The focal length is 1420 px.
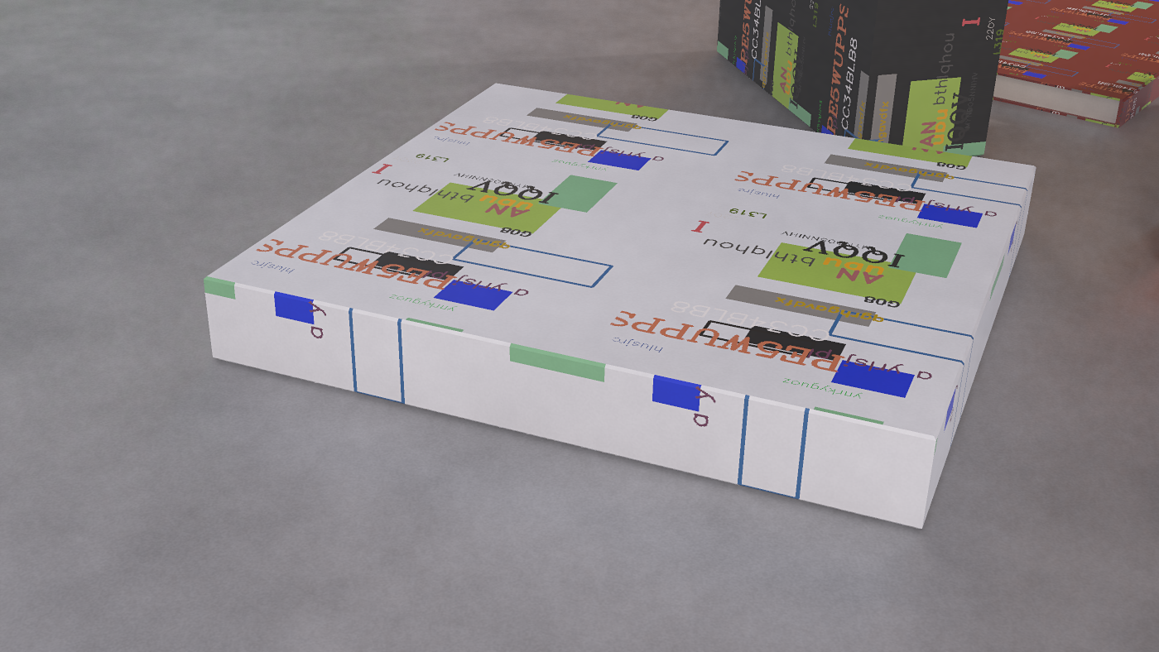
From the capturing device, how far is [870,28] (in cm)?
56.4

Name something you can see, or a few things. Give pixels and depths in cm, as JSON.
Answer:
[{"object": "box", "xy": [652, 291], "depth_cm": 42.2}]

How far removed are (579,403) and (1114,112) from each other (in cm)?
36.2

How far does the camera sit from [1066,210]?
0.553m

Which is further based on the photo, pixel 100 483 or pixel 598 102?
pixel 598 102

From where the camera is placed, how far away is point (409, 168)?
1.656 ft

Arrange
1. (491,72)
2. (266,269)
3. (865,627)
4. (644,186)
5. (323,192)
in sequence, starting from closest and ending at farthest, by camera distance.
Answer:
(865,627) → (266,269) → (644,186) → (323,192) → (491,72)

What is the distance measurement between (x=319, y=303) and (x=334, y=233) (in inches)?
1.88

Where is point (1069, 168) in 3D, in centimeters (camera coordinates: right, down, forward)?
(20.4, -6.6, 59.2)

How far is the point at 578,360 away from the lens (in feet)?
1.266

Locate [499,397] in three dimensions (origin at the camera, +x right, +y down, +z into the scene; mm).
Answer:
(-23, 20, 402)

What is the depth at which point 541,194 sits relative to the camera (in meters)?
0.486

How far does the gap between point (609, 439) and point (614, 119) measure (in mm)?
195

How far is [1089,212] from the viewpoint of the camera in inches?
21.74

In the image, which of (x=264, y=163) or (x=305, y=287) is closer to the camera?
(x=305, y=287)

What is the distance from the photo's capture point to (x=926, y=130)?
58.9 centimetres

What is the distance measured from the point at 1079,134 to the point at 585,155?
24.6cm

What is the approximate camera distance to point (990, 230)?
1.527 feet
